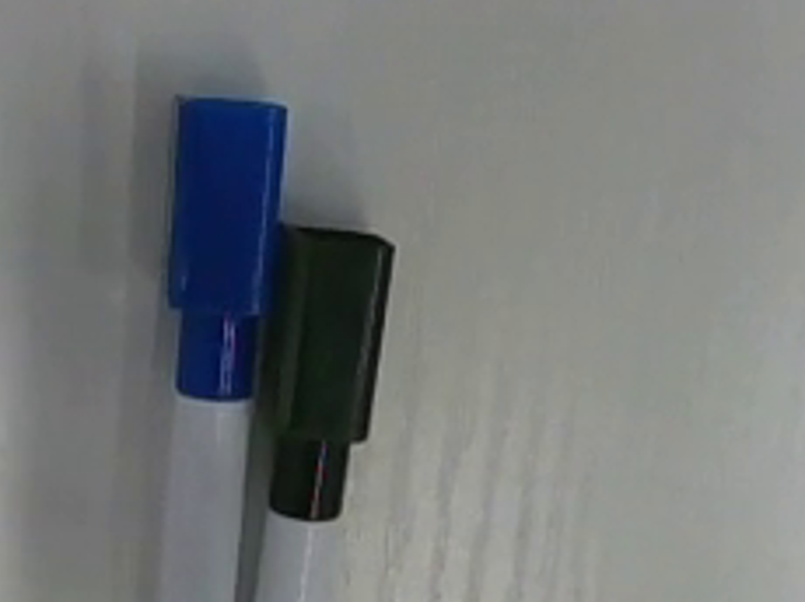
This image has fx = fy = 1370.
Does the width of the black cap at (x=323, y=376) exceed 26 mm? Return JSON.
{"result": false}

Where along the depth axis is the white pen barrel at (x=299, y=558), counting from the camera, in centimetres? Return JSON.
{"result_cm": 17}

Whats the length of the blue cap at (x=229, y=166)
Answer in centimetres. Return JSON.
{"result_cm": 3}

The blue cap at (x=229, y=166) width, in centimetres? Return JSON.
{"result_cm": 1}

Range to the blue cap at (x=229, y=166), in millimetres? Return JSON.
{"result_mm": 145}

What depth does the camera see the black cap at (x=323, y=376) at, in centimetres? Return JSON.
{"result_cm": 15}

